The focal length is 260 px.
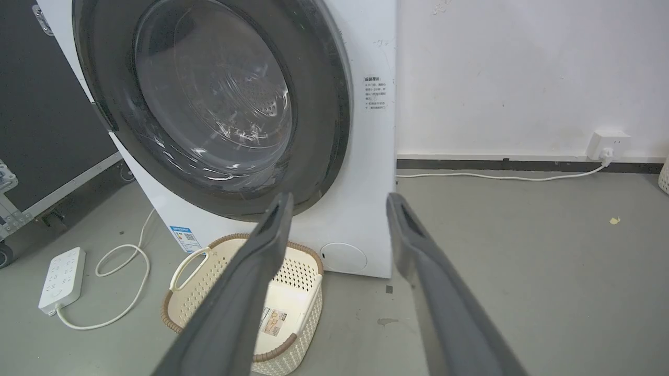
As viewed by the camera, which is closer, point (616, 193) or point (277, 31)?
point (277, 31)

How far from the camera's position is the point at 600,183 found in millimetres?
825

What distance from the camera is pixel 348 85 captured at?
1.079ft

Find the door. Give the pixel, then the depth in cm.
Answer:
(318, 104), 36.0 cm

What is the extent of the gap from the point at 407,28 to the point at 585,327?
871 millimetres

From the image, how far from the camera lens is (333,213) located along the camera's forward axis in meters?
0.531

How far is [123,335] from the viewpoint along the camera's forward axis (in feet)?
2.011

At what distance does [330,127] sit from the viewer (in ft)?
1.212

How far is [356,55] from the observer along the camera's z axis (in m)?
0.347

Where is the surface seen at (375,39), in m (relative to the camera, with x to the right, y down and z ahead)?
(0.057, -0.191, 0.331)

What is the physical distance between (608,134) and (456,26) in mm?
618

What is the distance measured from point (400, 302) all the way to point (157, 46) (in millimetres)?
715

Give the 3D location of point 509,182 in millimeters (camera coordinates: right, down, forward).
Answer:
(632, -11, 895)

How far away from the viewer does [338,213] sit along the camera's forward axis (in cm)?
52.7

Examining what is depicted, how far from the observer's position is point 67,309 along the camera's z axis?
69.1cm

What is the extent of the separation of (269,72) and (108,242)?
96.1cm

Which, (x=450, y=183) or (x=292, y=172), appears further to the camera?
(x=450, y=183)

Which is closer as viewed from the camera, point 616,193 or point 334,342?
point 334,342
